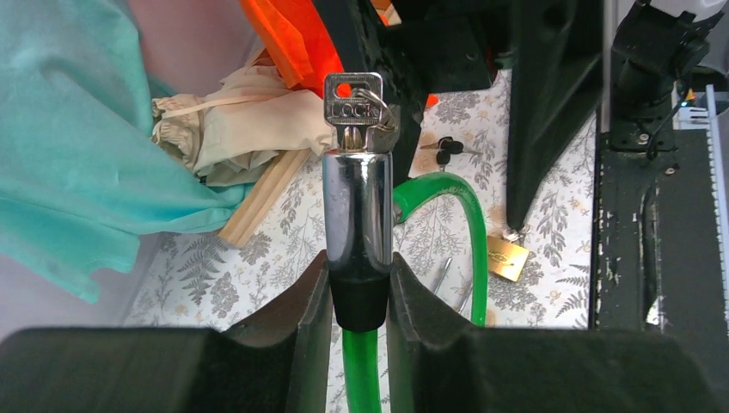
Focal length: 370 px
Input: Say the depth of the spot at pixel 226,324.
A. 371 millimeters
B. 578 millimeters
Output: B
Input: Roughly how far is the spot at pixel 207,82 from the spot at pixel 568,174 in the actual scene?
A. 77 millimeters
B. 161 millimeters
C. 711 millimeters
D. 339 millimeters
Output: C
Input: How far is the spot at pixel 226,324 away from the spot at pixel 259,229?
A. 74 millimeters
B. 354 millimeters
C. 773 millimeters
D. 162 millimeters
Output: D
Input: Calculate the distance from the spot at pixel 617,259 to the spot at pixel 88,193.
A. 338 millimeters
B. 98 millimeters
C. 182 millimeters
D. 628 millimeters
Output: D
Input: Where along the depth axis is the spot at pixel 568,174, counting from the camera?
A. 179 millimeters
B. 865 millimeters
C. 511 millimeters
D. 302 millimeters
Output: C
